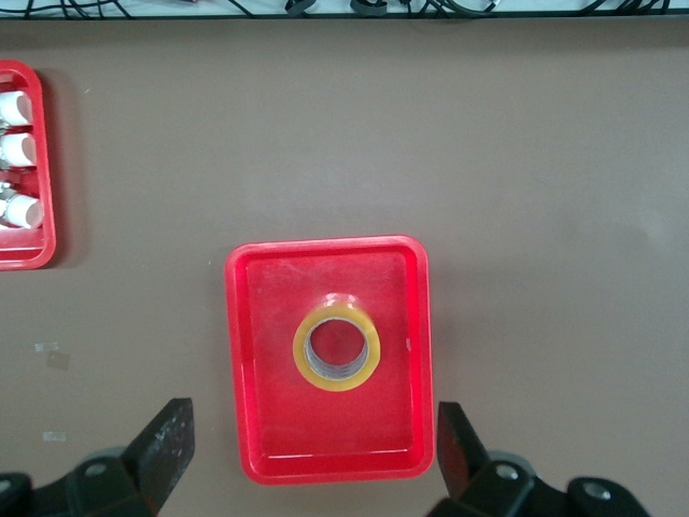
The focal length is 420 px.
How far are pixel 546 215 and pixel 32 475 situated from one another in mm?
819

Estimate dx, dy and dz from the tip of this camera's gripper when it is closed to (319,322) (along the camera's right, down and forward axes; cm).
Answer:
(-2.5, 2.0, 36.7)

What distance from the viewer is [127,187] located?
567 mm

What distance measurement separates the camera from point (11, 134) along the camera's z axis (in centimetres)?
53.2

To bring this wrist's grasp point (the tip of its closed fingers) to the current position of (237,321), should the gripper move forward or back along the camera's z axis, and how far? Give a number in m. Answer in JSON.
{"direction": "forward", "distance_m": 0.389}

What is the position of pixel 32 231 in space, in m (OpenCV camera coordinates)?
(-0.427, -0.040, 0.561)

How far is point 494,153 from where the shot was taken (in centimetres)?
56.2

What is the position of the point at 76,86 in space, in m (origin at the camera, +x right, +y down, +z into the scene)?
(-0.364, -0.234, 0.556)

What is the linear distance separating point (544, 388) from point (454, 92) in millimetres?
431

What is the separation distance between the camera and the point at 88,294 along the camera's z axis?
0.578 meters

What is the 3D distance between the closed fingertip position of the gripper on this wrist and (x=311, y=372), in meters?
0.383

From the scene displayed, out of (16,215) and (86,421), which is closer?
(16,215)

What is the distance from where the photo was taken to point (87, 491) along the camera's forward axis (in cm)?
9.8

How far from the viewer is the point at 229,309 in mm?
551

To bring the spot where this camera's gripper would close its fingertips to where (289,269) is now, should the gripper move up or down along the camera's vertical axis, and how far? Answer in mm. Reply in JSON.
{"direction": "up", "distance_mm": 46}

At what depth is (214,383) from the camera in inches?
23.18

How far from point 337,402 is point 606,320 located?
396 mm

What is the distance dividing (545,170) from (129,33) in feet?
1.930

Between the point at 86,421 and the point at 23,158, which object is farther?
the point at 86,421

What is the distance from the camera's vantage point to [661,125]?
0.559 meters

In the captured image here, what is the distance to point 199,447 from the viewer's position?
1.955ft

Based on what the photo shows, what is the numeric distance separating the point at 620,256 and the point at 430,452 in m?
0.379

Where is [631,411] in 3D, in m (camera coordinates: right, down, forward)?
(0.407, 0.218, 0.591)

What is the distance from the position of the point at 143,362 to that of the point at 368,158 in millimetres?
425
